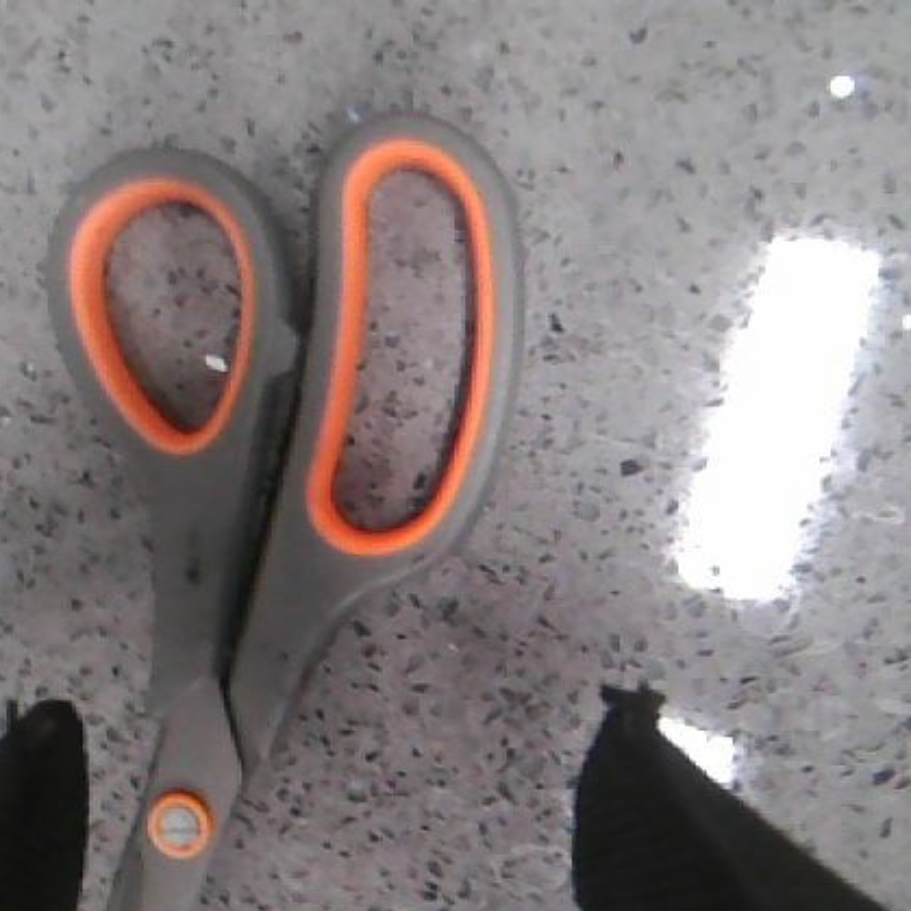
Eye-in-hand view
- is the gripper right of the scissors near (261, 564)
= yep
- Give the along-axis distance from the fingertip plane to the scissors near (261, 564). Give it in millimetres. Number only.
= 64
